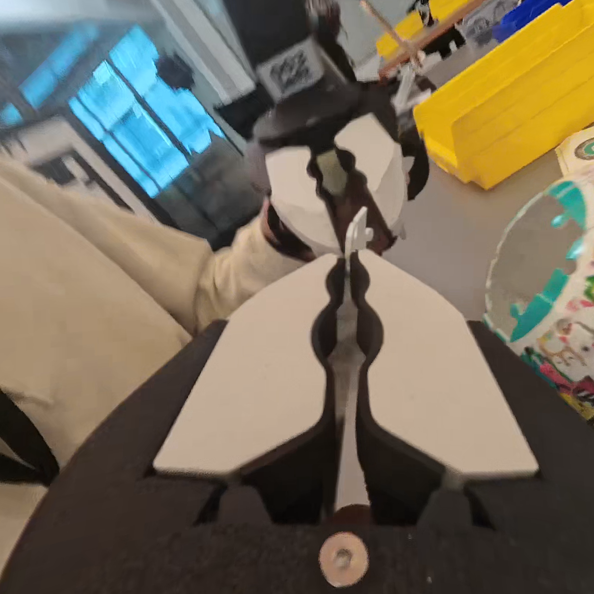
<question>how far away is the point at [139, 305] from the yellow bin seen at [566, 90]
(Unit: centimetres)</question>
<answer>50.7 centimetres</answer>
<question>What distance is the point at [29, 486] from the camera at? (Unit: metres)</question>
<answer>0.282 metres</answer>
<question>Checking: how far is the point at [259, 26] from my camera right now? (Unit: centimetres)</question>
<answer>22.3 centimetres</answer>
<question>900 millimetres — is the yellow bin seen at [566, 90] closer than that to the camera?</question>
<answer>Yep</answer>
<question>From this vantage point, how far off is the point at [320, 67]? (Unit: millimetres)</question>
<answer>253 millimetres</answer>
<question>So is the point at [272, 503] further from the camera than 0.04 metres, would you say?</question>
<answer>Yep</answer>
